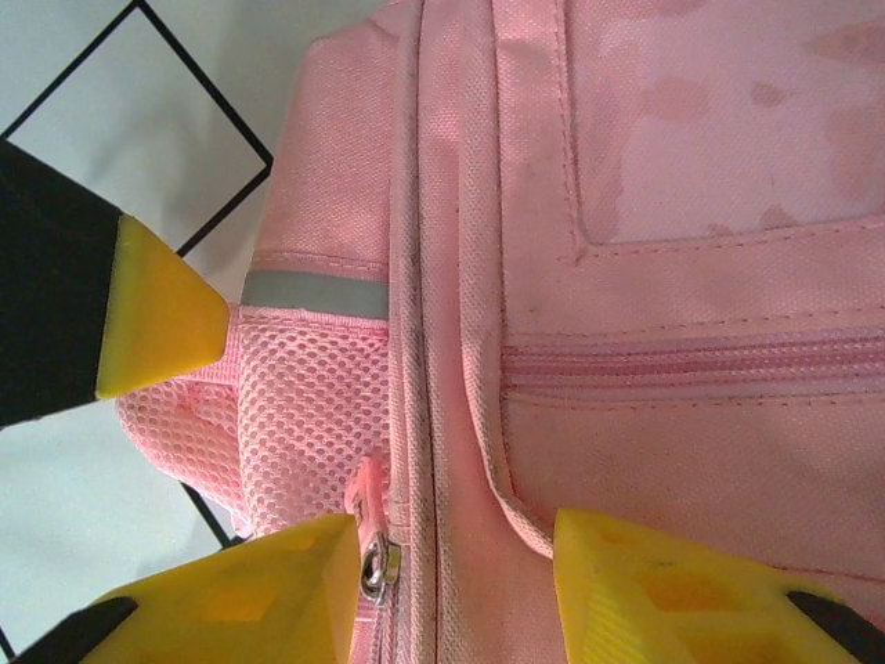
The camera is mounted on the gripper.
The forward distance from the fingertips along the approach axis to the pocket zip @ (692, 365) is 4.1 centimetres.
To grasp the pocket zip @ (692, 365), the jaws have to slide right.
